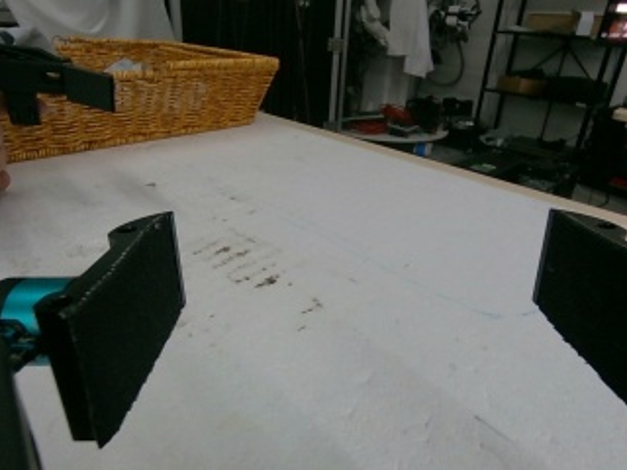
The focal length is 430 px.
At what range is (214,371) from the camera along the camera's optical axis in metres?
0.178

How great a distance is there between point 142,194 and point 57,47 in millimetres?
431

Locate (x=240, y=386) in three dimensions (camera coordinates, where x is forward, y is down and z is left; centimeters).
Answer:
(17.1, 6.1, 3.0)

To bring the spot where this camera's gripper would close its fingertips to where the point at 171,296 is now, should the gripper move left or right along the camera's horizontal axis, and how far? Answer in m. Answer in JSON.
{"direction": "left", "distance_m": 0.043}

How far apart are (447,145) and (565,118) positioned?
73.4 cm

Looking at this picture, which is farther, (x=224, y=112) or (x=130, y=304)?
(x=224, y=112)

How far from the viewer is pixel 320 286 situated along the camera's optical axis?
0.238 m

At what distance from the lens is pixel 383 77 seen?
268.5 cm

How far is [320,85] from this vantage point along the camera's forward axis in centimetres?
239.1

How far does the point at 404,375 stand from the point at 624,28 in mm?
1803

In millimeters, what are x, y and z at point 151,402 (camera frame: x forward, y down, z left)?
(162, 64, 61)

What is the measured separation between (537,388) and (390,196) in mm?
216

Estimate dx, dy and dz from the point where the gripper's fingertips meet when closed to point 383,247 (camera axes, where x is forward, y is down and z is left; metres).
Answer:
(0.172, 0.002, -0.037)

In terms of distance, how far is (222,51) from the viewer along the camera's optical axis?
60.8cm

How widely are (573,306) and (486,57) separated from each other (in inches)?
123.15

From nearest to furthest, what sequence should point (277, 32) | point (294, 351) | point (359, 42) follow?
point (294, 351)
point (277, 32)
point (359, 42)

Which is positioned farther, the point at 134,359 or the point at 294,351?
the point at 294,351

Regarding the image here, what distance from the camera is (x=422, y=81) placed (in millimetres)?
3049

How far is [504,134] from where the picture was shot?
282.1cm

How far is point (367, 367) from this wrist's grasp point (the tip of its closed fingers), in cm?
8.9

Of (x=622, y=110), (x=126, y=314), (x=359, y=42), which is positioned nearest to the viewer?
(x=126, y=314)

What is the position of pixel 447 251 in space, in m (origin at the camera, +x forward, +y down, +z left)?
(0.283, 0.011, -0.089)

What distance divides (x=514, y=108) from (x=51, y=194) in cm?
308.4

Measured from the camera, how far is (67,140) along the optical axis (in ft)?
1.369

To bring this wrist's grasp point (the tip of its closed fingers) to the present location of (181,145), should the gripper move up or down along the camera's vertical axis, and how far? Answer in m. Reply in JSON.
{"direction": "up", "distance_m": 0.105}

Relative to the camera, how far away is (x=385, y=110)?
267.8cm

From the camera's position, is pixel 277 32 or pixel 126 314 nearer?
pixel 126 314
